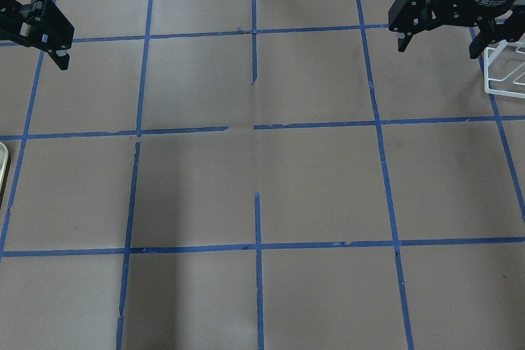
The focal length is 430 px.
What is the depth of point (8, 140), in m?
0.902
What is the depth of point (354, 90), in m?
0.909
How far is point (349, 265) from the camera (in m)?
0.766
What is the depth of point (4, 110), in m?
0.938
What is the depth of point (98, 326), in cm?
74.4
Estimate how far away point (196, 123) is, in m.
0.896
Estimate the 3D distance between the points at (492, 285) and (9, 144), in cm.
95.1
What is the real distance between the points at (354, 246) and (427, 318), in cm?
16.0
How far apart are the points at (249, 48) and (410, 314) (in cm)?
61.1
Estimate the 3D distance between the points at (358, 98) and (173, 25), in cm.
44.9
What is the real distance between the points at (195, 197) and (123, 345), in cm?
27.9
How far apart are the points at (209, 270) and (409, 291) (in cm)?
34.7
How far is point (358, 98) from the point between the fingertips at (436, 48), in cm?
33.6
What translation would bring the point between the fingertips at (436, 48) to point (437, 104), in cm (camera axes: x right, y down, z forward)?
13.9, 5.2, 31.4
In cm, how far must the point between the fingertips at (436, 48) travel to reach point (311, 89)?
36.3
